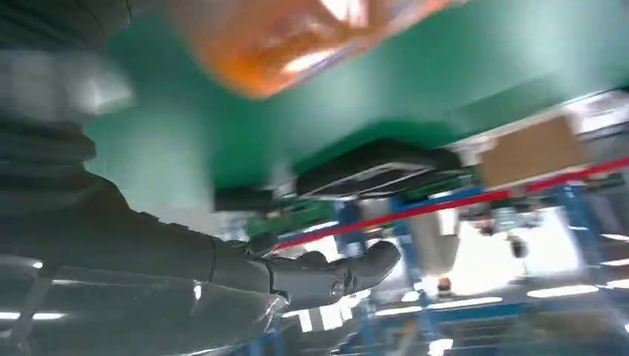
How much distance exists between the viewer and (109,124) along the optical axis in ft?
0.98

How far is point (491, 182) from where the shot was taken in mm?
818
